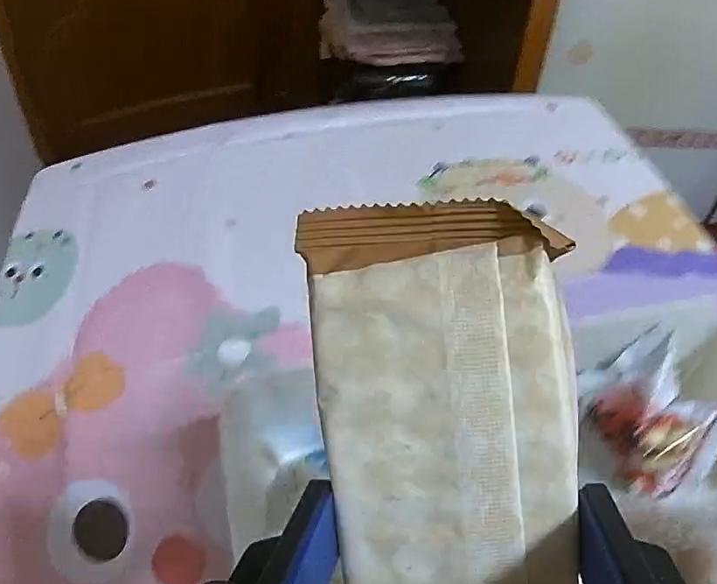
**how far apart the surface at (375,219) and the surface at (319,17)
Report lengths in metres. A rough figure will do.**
Roughly 1.49m in a straight line.

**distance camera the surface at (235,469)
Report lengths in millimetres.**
Around 217mm.

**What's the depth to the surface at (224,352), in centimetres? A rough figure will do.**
Somewhere near 36cm.

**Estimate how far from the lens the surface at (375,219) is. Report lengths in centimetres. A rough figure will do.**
13cm.

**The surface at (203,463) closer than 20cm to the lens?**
no

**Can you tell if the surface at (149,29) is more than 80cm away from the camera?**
yes

